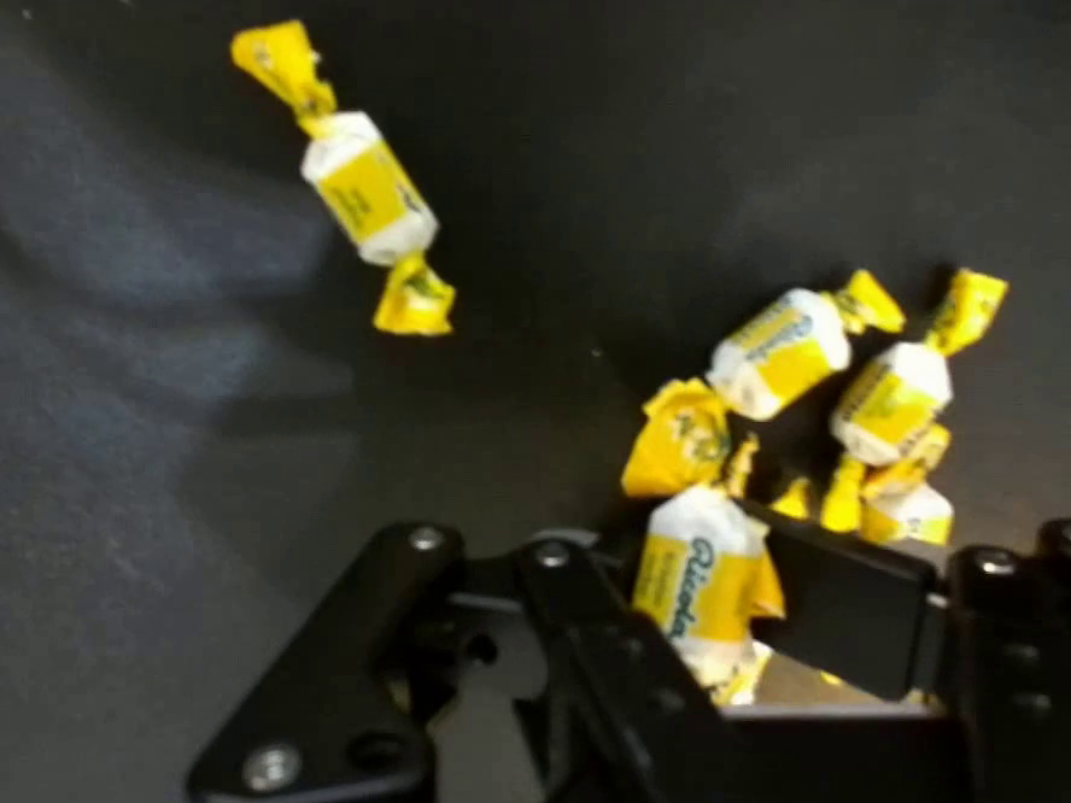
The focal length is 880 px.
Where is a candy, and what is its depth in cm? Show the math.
Position in the image: (785, 351)
Opposite edges: (721, 397), (878, 285)
Span in pixels = √((878 − 721)² + (397 − 285)²) = 193 px
True span ≈ 3.7 cm
Distance = focal length × true span ÷ span in pixels = 880 × 3.7 ÷ 193 = 16.9 cm
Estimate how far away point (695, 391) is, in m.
0.179
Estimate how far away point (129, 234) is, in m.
0.162
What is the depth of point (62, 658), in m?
0.193
